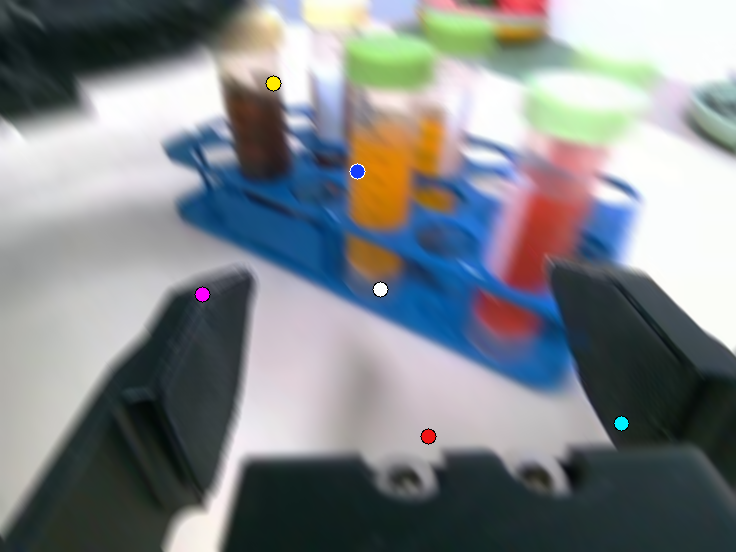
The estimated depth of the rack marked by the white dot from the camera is two hundred twenty-two millimetres.
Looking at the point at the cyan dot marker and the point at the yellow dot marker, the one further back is the point at the yellow dot marker.
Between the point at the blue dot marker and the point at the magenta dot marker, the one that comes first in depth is the point at the magenta dot marker.
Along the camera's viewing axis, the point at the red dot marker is one hundred seventy-two millimetres out.
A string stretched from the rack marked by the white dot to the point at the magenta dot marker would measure one hundred forty-seven millimetres.
